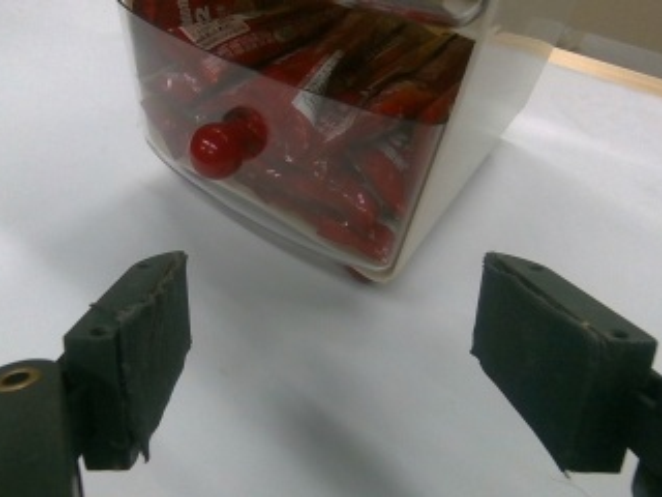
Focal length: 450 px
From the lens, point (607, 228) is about 23 centimeters away.
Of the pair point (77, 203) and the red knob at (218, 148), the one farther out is point (77, 203).
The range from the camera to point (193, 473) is 13 centimeters.
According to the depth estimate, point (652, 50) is 140 centimeters from the camera.
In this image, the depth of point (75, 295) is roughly 16 centimeters.
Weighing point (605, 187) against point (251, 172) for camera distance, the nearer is point (251, 172).
